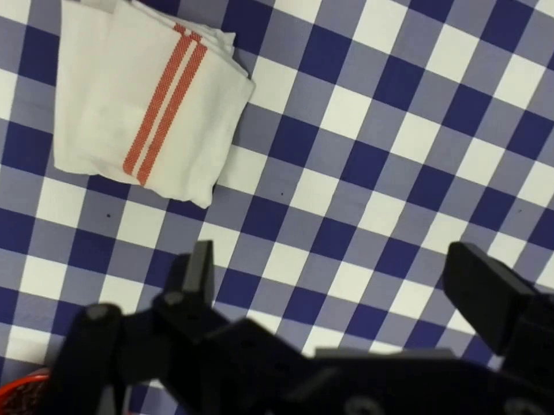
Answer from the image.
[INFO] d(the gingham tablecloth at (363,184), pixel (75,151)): 29.2 cm.
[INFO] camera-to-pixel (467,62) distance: 43.8 cm.
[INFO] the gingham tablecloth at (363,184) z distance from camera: 46.2 cm.
